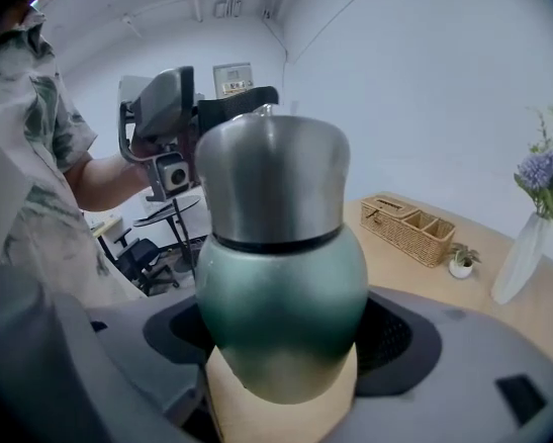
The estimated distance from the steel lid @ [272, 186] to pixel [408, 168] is 1016 millimeters.
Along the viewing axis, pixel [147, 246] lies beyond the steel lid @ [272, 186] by 1243 millimeters.
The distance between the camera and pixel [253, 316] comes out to 69 millimeters.
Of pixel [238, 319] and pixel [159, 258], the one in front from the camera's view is pixel [238, 319].
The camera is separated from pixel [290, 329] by 69 millimeters.
